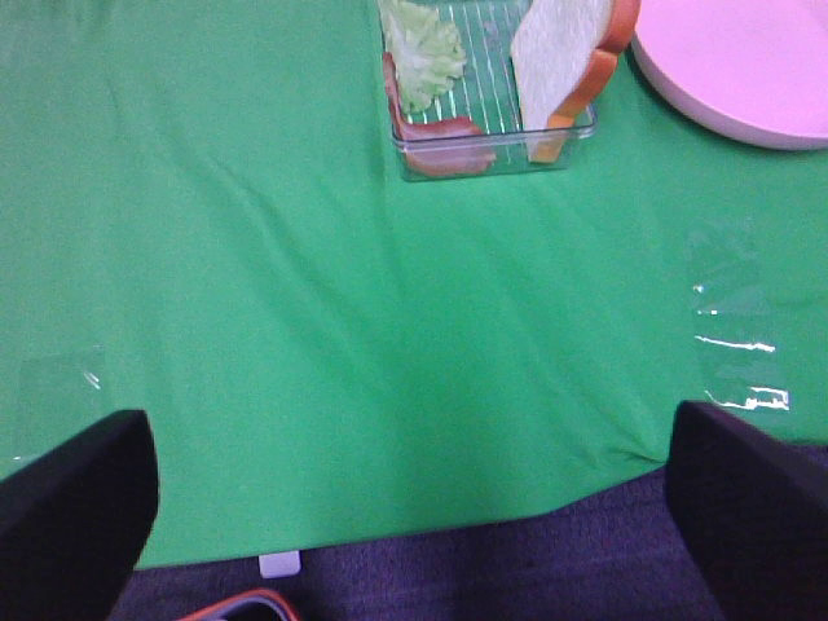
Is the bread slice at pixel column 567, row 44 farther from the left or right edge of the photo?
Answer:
left
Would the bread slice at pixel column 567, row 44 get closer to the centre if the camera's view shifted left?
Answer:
no
